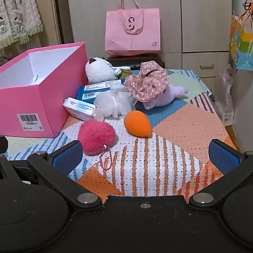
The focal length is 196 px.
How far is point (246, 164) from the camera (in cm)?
7.4
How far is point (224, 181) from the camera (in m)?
0.06
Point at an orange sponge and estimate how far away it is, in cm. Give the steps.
Location: (138, 124)
Opposite edges: (138, 110), (138, 137)
Span in pixels = 137 − 110 = 27 px
Physical span ≈ 4.4 cm
Depth = focal length × physical span / span in pixels = 196 × 4.4 / 27 = 31.9 cm
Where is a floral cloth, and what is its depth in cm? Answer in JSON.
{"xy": [148, 83], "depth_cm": 35.4}
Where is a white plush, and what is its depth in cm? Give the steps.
Location: (99, 70)
Opposite edges: (85, 72), (112, 67)
Span in pixels = √((112 − 85)² + (72 − 67)²) = 27 px
Physical span ≈ 6.7 cm
Depth = focal length × physical span / span in pixels = 196 × 6.7 / 27 = 48.6 cm
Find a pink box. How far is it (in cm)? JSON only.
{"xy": [24, 110], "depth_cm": 29.5}
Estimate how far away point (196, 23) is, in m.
1.11
